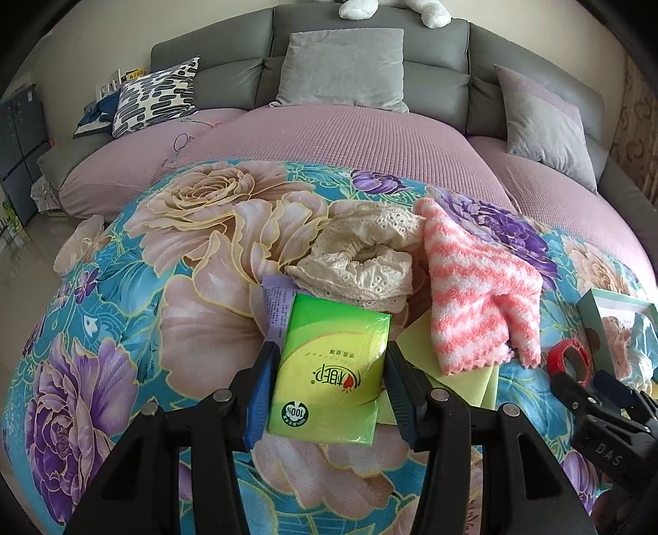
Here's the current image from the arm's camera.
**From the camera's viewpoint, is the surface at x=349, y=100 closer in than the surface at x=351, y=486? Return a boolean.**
False

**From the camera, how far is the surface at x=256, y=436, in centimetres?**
7.3 centimetres

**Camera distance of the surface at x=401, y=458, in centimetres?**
12.4 centimetres

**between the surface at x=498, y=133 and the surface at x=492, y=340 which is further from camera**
The surface at x=498, y=133

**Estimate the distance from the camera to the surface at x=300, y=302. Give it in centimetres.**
11.0 centimetres

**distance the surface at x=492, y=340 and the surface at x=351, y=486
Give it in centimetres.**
13.5 centimetres

